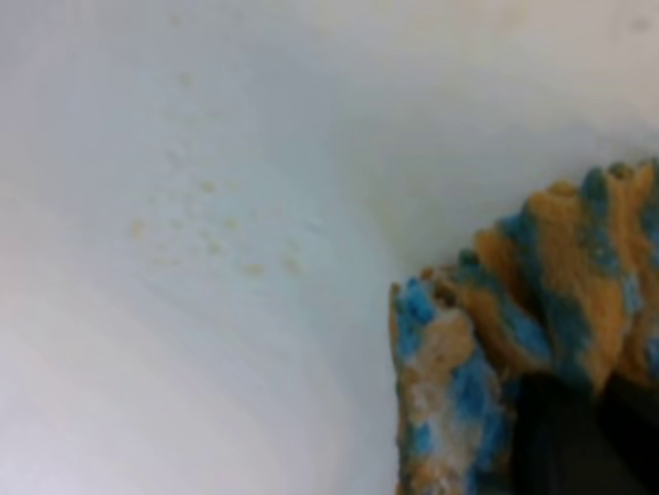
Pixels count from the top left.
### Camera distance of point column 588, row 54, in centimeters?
About 13.0 centimeters

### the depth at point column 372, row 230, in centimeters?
About 14.0 centimeters

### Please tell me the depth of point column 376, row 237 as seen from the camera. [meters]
About 0.140 meters

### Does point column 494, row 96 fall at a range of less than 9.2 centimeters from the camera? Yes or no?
No

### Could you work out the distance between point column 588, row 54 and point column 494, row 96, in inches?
About 0.8 inches

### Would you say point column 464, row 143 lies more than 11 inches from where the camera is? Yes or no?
No

